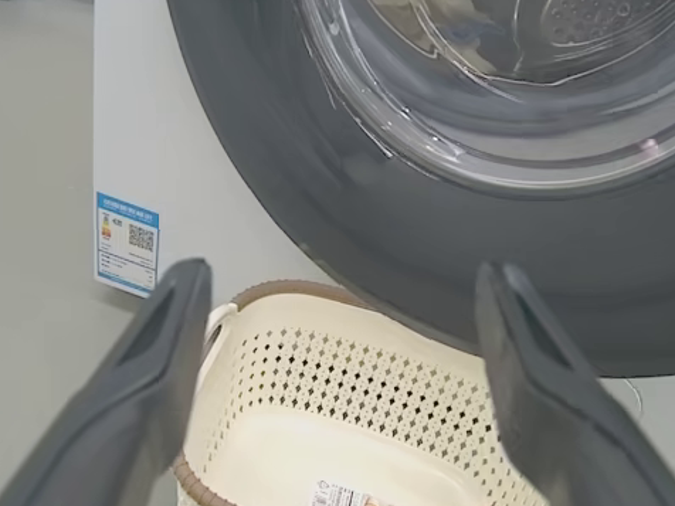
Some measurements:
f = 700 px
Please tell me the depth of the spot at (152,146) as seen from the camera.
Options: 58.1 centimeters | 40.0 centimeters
58.1 centimeters
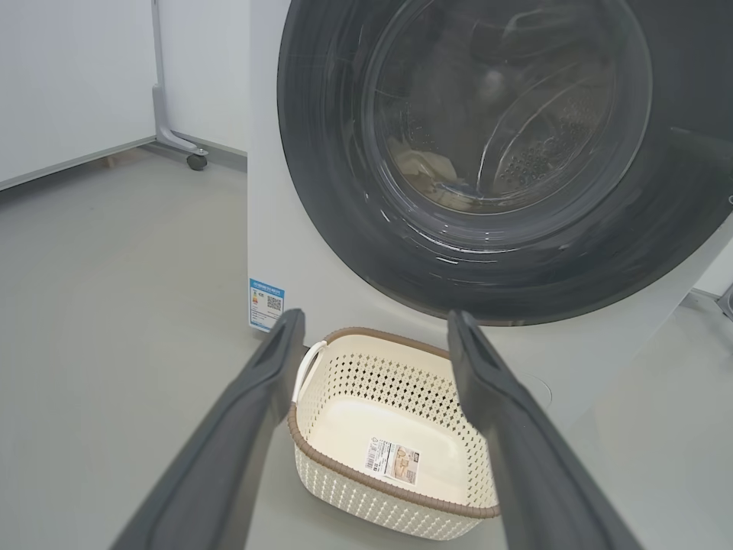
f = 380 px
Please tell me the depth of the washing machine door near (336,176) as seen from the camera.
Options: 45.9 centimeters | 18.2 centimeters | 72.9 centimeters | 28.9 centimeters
45.9 centimeters
